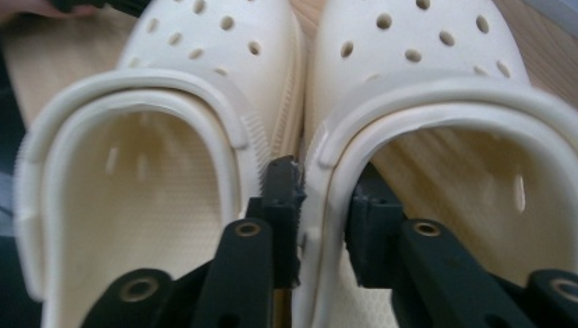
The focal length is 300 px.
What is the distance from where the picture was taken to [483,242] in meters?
0.148

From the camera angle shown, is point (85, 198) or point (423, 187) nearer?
point (85, 198)

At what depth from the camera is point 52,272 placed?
11.1 centimetres

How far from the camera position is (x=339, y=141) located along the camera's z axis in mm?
81

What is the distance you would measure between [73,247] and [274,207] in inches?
3.77

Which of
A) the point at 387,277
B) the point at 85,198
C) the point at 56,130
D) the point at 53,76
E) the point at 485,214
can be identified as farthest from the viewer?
the point at 53,76

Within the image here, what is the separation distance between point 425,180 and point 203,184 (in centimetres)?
12.7

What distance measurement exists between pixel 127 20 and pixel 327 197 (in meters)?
0.259

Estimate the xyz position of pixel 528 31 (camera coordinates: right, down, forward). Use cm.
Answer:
(15.5, -8.6, 19.4)

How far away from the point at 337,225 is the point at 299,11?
198 mm

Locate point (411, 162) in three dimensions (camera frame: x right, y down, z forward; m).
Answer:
(0.071, -0.001, 0.175)

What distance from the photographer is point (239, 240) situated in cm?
6.5

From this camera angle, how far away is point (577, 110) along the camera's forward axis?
0.172 meters

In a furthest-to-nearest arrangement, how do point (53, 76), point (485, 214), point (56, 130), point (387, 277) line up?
point (53, 76) > point (485, 214) > point (56, 130) > point (387, 277)

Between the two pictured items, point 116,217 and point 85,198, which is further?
point 116,217

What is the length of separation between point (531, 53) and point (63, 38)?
35.6cm

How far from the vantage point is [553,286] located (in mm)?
56

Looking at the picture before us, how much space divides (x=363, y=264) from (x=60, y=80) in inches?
11.03

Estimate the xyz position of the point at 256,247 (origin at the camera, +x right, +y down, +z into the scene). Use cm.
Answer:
(-0.7, 1.8, 6.4)

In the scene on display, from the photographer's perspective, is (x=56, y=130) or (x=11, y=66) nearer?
(x=56, y=130)

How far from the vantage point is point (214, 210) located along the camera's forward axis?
0.177 metres

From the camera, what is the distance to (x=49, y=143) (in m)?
0.100

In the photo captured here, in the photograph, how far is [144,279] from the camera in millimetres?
58
